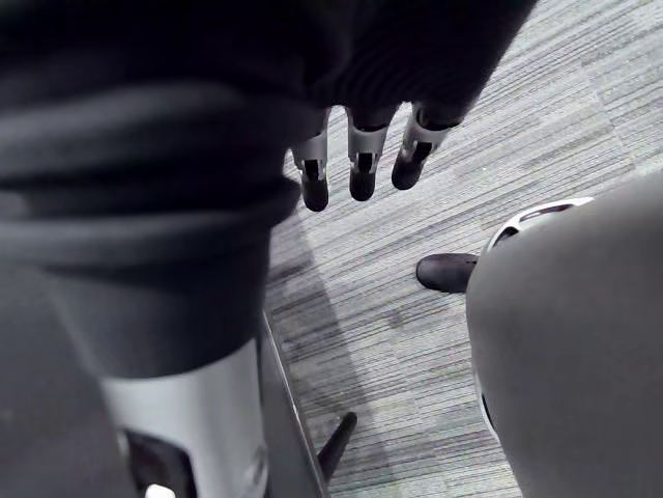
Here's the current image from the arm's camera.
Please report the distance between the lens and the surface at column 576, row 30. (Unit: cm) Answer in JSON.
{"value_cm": 50.6}
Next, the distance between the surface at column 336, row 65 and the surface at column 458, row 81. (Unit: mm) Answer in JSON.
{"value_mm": 38}
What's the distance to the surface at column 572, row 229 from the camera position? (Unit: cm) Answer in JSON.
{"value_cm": 17.3}
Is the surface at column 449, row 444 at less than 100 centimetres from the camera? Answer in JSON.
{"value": true}
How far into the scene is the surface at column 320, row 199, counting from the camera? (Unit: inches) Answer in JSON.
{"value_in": 6.6}
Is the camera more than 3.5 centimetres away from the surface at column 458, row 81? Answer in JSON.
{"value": true}
